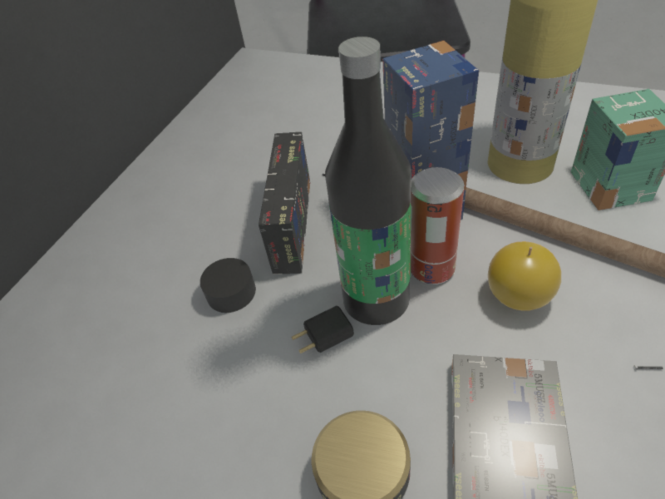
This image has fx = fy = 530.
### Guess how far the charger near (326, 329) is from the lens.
In this image, the depth of the charger near (326, 329) is roughly 0.560 meters.

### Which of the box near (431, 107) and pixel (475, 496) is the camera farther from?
Of the box near (431, 107) and pixel (475, 496), the camera is farther from the box near (431, 107).

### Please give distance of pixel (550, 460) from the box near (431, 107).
Taking depth into account, pixel (550, 460) and the box near (431, 107) are 0.341 meters apart.

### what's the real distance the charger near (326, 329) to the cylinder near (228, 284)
A string stretched from the charger near (326, 329) to the cylinder near (228, 284) would measure 0.128 meters.

